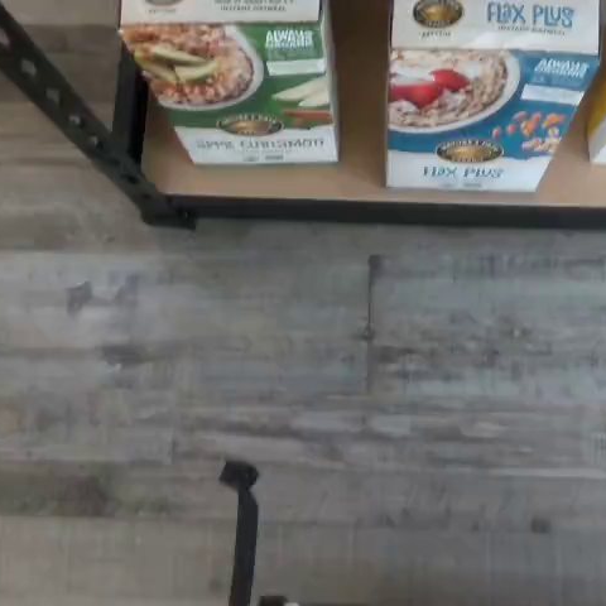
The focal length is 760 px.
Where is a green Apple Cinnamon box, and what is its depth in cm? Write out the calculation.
Position in the image: (245, 89)
Edges: (149, 82), (333, 82)
Apparent span = 333 - 149 = 184 px
Actual span ≈ 12.5 cm
Depth = focal length * actual span / apparent span = 760 * 12.5 / 184 = 51.6 cm
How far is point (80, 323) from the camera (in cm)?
73.1
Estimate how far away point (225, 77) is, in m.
0.512
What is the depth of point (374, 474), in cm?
68.9
